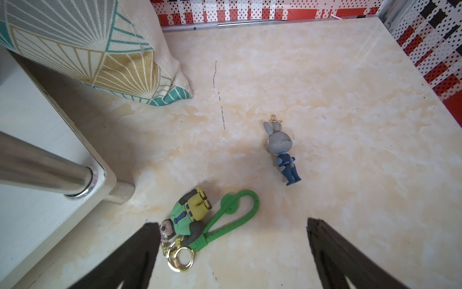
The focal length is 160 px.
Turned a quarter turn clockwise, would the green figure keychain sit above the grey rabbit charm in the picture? Yes.
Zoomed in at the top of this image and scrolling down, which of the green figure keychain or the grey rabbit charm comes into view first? The grey rabbit charm.
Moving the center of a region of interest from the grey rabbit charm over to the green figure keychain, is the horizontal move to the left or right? Left.
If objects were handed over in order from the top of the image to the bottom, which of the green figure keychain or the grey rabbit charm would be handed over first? The grey rabbit charm.
